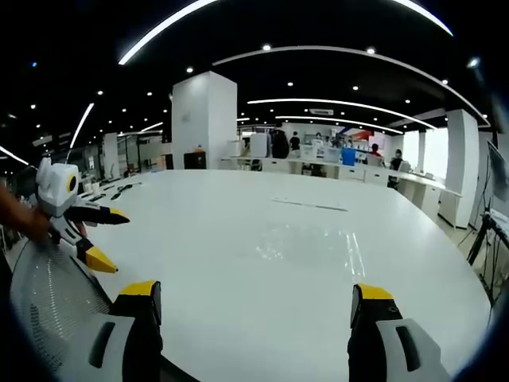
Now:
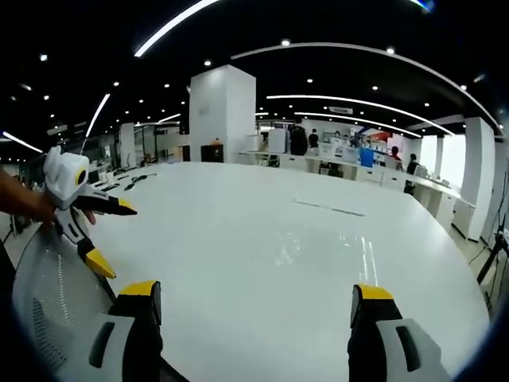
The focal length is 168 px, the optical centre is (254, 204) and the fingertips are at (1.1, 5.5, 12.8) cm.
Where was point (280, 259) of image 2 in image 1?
[268, 256]
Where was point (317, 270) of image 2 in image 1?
[305, 264]
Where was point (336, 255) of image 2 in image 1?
[323, 250]
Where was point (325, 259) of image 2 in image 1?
[312, 253]
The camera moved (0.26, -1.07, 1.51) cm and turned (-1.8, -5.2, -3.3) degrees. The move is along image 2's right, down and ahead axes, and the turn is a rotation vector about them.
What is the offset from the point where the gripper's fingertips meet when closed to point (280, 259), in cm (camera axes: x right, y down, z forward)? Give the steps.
Same point in image 1: (268, 256)
Lens distortion: small
Corrected for the turn = (268, 256) rotated by (1.8, 5.2, 3.3) degrees = (280, 252)
Parallax in y = 252 - 259 = -7 px, too small to triangulate
Estimated depth ~ 31.7 cm
Right of the camera ~ 5.0 cm
Down from the camera ~ 10.8 cm
Offset = (right, down, depth) - fingertips = (5.0, 10.8, 31.7) - (1.1, 5.5, 12.8) = (3.9, 5.3, 18.9) cm
Between the fingers? no
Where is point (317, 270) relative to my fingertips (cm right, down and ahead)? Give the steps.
Same point in image 1: (305, 264)
Lens distortion: small
Corrected for the turn = (305, 264) rotated by (1.8, 5.2, 3.3) degrees = (318, 263)
Parallax in y = 263 - 270 = -7 px, too small to triangulate
Estimated depth ~ 28.0 cm
Right of the camera ~ 11.7 cm
Down from the camera ~ 12.4 cm
Offset = (right, down, depth) - fingertips = (11.7, 12.4, 28.0) - (1.1, 5.5, 12.8) = (10.6, 6.9, 15.2) cm
Between the fingers? no
